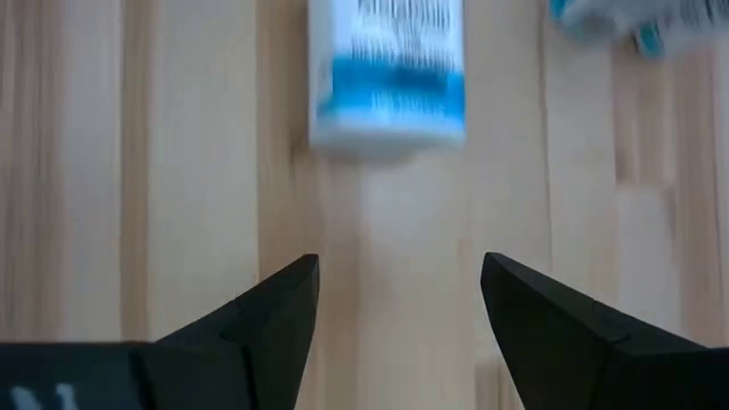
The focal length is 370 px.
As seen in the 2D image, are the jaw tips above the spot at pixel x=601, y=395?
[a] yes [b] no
[a] yes
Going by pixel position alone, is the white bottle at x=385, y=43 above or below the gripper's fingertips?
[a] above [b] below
[a] above
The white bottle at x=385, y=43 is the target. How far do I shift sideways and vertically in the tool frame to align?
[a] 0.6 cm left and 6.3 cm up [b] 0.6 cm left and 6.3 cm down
[a] 0.6 cm left and 6.3 cm up
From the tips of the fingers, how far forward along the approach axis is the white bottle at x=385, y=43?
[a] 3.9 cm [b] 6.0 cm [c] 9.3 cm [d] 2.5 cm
[d] 2.5 cm
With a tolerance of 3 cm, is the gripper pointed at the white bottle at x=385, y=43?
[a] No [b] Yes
[a] No
